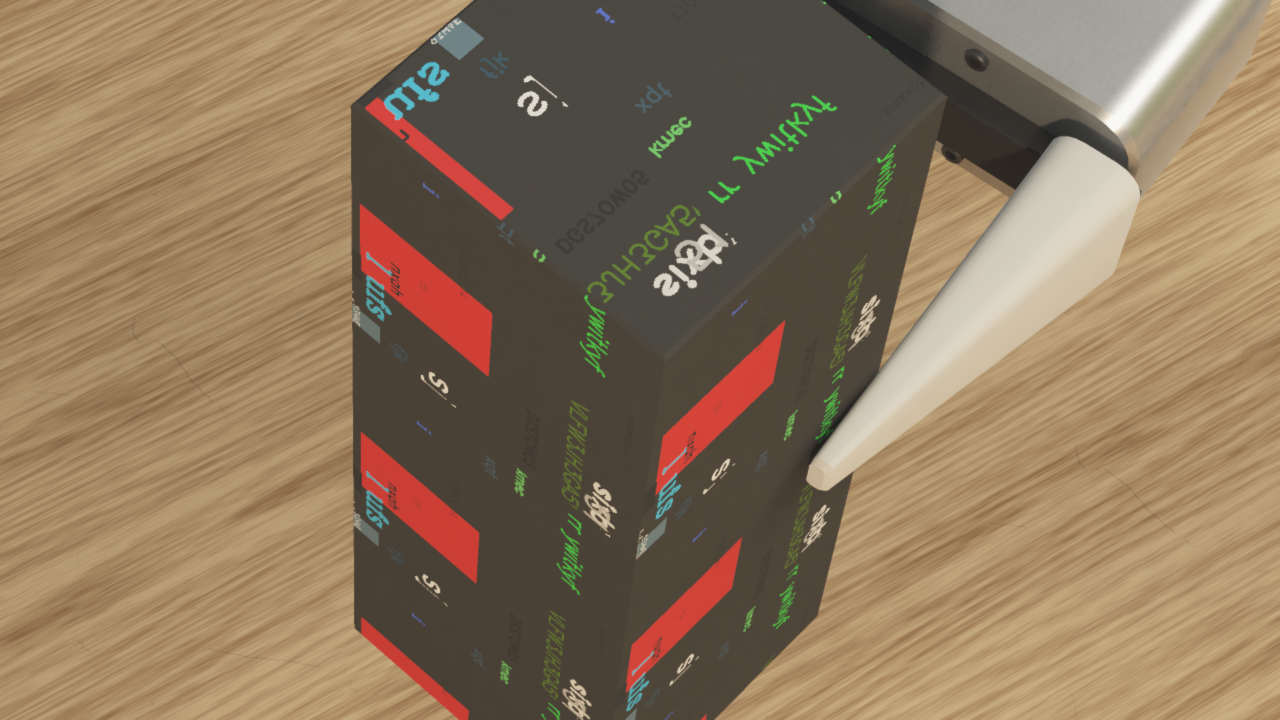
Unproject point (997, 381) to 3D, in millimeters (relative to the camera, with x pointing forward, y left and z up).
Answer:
(1104, -107, -6)

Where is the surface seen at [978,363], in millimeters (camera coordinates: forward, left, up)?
(704, -64, -1)

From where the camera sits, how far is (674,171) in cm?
59.8

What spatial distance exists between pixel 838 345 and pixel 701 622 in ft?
0.256

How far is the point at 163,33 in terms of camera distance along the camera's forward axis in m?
1.202

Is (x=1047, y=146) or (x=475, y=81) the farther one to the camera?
(x=1047, y=146)

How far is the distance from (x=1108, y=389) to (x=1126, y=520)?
0.050 metres

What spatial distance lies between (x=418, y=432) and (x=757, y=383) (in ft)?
0.249

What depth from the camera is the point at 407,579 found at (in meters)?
0.733

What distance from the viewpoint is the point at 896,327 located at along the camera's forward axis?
3.667ft

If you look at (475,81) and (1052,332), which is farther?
(1052,332)

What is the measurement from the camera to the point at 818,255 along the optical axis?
0.610 m

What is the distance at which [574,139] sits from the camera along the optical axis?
60.0 cm

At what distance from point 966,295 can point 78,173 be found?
1.727 feet

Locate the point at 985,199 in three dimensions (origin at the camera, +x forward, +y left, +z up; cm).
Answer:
(115.3, -10.8, 5.0)

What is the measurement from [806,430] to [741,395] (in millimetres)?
51

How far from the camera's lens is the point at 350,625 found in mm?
1044

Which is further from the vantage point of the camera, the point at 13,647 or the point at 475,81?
the point at 13,647

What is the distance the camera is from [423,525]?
27.81 inches

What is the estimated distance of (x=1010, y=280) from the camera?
0.694 m

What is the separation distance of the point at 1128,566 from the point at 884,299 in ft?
1.359

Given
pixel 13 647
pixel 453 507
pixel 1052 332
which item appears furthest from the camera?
pixel 1052 332

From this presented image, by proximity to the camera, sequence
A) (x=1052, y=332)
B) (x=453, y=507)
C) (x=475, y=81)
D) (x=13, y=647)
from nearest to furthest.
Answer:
1. (x=475, y=81)
2. (x=453, y=507)
3. (x=13, y=647)
4. (x=1052, y=332)
